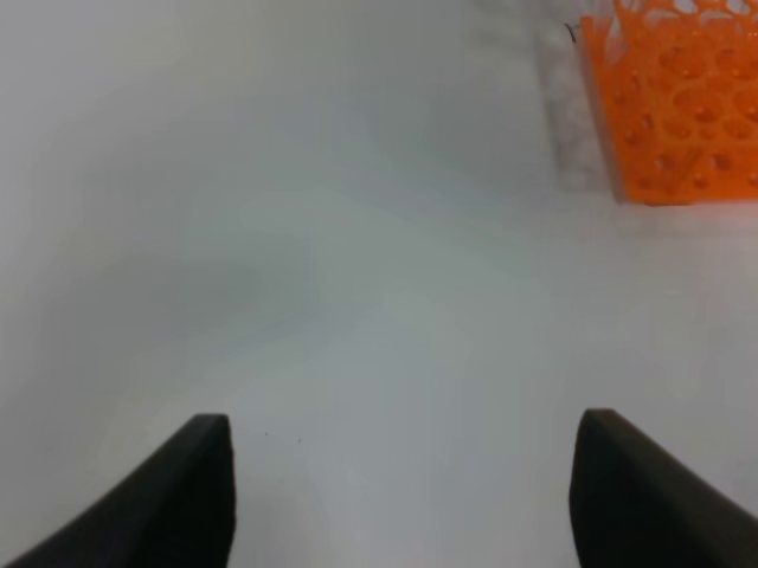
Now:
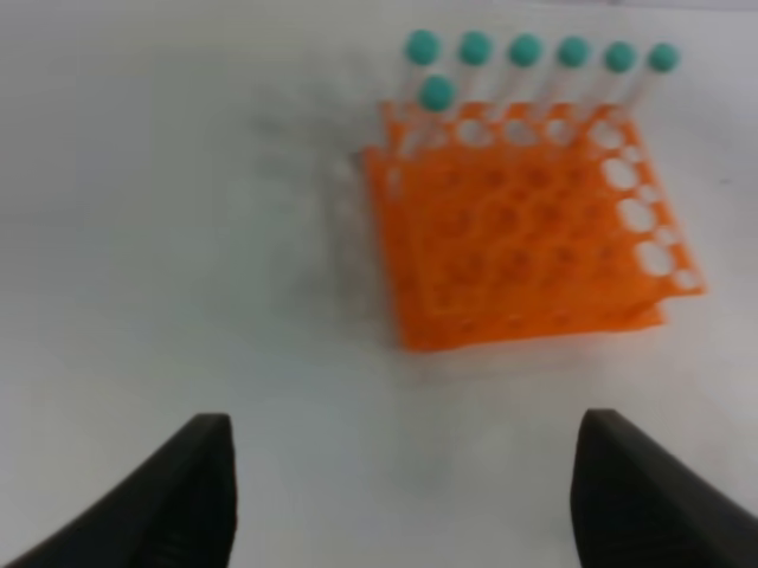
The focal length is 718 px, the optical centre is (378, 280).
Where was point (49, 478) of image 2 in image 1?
[303, 267]
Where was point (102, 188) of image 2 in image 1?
[355, 47]
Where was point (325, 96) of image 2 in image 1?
out of view
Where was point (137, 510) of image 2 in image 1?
on the gripper
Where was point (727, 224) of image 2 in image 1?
out of view
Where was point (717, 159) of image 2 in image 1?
out of view
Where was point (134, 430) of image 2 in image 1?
[377, 238]
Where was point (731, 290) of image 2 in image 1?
out of view
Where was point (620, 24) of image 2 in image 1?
out of view
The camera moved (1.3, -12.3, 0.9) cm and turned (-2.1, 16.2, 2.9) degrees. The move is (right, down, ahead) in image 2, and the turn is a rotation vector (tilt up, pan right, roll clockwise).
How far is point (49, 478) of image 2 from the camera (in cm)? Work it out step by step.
Match in image 1: (303, 267)
Lens distortion: small
Without the rotation = (303, 267) rotated by (2.1, -16.2, -2.9) degrees = (84, 248)
Disparity in y = 248 - 478 = -230 px
Pixels from centre = 248 - 280 = -32 px
Depth = (focal length · move down - pixels from centre · move ahead) / disparity = (718 · (-12.3) - (-32) · 0.9) / (-230) = (-8831.4 - (-28.8)) / (-230) = -8802.6 / (-230) = 38.3 cm
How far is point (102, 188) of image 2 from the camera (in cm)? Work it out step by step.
Match in image 1: (355, 47)
Lens distortion: small
Without the rotation = (355, 47) rotated by (2.1, -16.2, -2.9) degrees = (129, 11)
Disparity in y = 11 - 188 = -177 px
Pixels from centre = 11 - 280 = -269 px
Depth = (focal length · move down - pixels from centre · move ahead) / disparity = (718 · (-12.3) - (-269) · 0.9) / (-177) = (-8831.4 - (-242.1)) / (-177) = -8589.3 / (-177) = 48.5 cm
